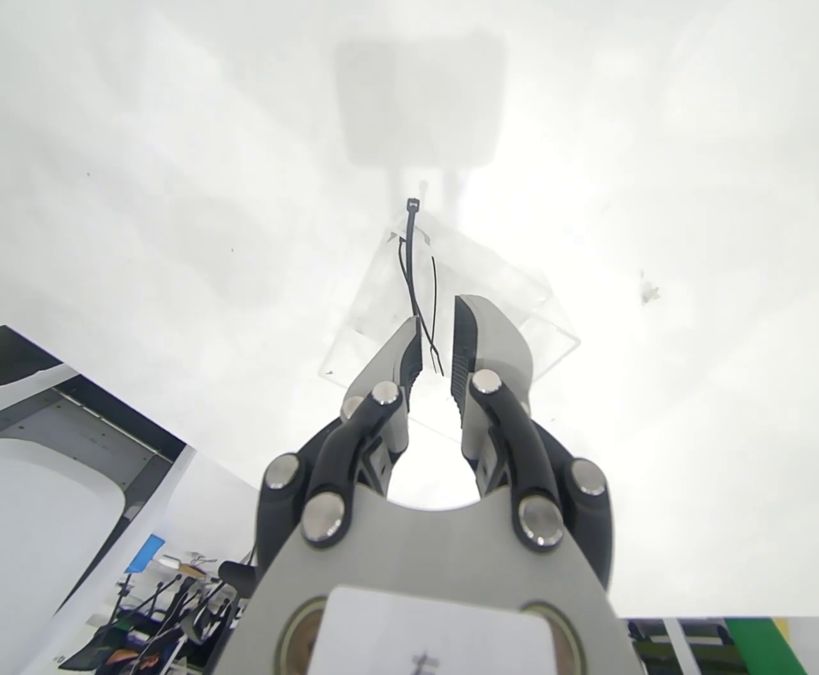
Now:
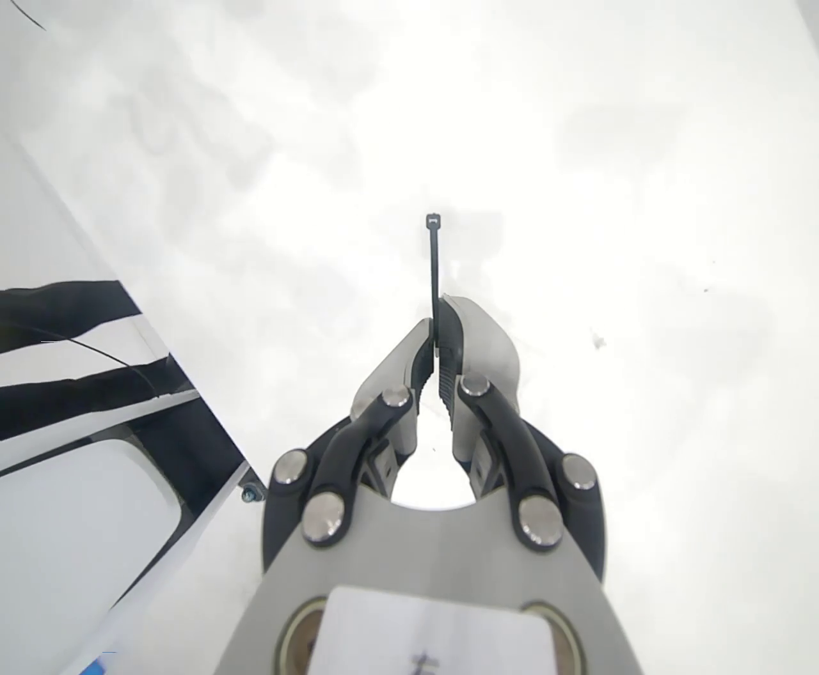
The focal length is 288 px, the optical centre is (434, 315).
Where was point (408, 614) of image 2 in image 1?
on the gripper
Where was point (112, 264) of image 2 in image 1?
out of view
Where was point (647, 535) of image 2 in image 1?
[651, 494]
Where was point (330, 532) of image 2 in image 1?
on the gripper
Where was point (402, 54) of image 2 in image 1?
out of view
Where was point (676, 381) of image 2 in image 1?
[749, 344]
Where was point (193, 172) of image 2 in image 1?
out of view
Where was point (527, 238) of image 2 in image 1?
[556, 100]
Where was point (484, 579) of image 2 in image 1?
on the gripper
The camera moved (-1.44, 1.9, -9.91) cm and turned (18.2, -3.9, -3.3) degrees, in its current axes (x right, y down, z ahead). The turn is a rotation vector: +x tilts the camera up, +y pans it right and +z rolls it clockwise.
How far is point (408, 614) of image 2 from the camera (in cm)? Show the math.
In image 1: it moves with the camera, so can't triangulate
Estimated depth ≈ 4.6 cm
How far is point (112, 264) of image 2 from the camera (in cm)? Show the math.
In image 1: out of view, so can't triangulate
Estimated depth ≈ 32.4 cm
